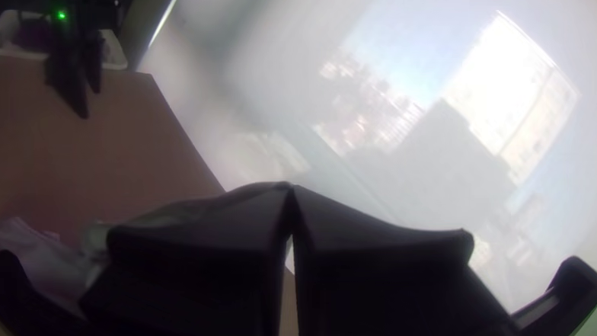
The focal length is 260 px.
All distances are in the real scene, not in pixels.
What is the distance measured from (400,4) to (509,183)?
48.6 cm

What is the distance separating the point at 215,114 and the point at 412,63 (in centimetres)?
59.7

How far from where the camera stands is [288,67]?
0.655m

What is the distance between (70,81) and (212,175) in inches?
18.40

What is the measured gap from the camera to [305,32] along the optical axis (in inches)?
24.36

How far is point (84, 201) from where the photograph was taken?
1.161 feet

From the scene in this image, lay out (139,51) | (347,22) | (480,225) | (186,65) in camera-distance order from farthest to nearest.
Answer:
1. (139,51)
2. (186,65)
3. (347,22)
4. (480,225)

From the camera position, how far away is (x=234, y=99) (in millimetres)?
752

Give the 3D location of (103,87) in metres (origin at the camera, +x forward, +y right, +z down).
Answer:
(0.566, -0.558, -0.204)

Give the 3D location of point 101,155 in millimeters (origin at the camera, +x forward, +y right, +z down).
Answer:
(443, -417, -7)

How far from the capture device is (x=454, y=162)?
0.496 m

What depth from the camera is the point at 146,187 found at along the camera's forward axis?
1.593 feet

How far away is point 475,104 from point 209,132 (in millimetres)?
765

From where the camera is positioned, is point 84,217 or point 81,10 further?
point 84,217

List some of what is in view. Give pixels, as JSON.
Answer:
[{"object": "shirt", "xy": [40, 254]}]

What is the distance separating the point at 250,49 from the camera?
2.320 feet

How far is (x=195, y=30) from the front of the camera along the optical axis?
0.816 m
